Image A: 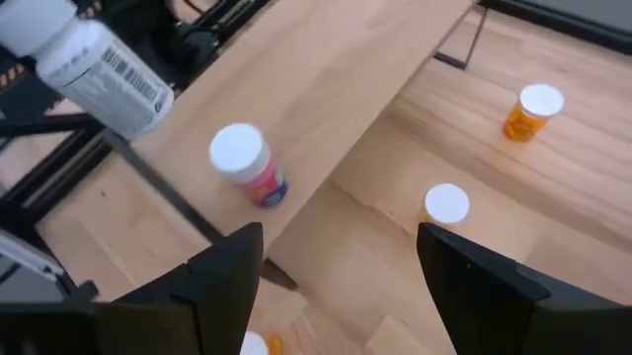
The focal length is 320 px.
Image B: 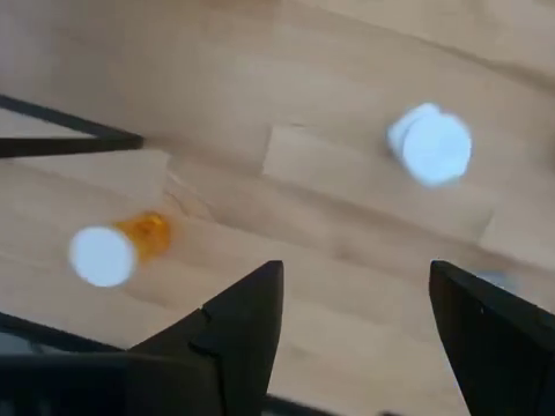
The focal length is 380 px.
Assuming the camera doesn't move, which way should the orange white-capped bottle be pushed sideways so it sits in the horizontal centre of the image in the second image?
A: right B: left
A: right
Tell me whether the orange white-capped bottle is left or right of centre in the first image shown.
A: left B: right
B: right
